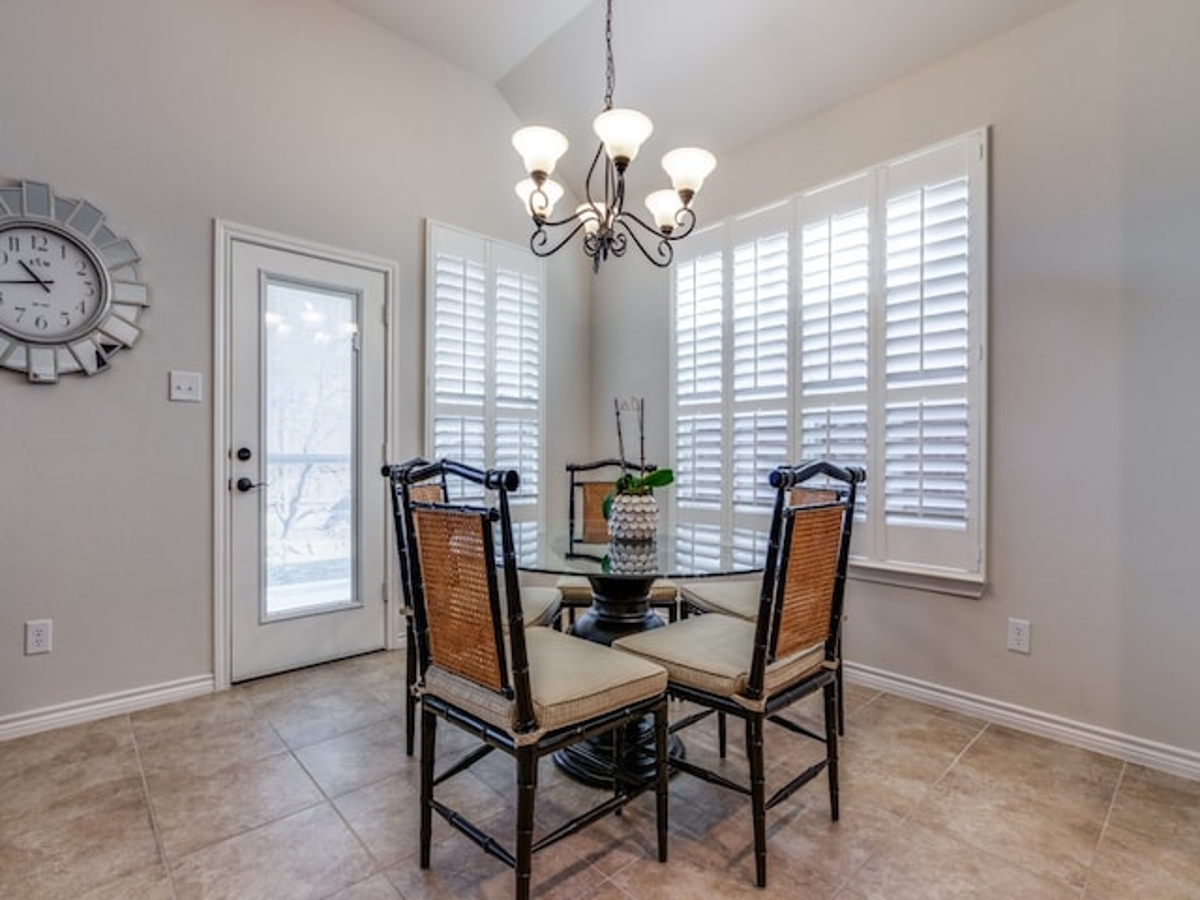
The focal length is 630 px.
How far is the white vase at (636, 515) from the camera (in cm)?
223.8
